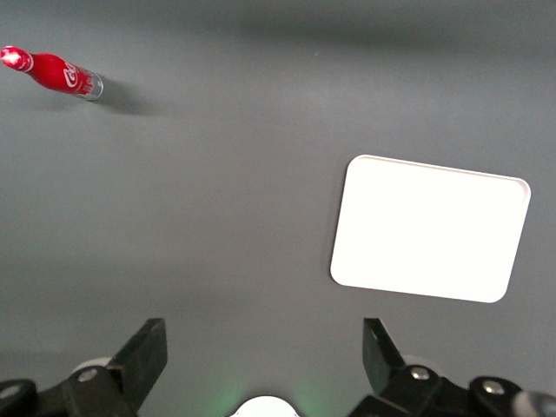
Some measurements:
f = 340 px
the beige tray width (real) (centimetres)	26.4
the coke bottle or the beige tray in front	coke bottle
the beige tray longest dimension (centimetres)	37.9
